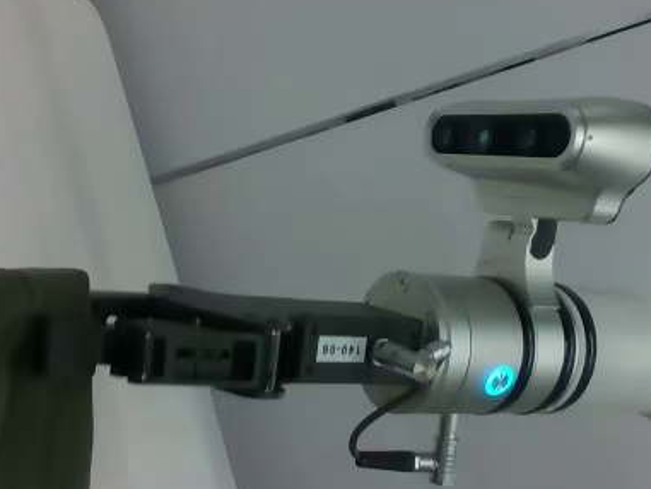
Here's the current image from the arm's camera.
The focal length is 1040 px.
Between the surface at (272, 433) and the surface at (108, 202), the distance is 0.243 meters.
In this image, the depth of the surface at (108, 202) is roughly 0.699 meters.
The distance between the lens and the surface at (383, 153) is 0.812 meters.
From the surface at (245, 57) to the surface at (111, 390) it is 0.334 meters.
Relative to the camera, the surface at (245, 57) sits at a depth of 0.831 meters.
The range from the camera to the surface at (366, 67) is 0.814 meters.
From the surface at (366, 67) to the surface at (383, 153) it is 0.067 meters.
